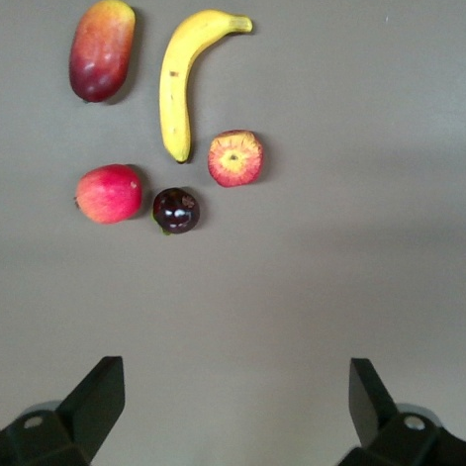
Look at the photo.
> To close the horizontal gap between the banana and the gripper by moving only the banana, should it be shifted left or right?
right
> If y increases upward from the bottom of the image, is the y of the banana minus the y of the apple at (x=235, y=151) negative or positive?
positive
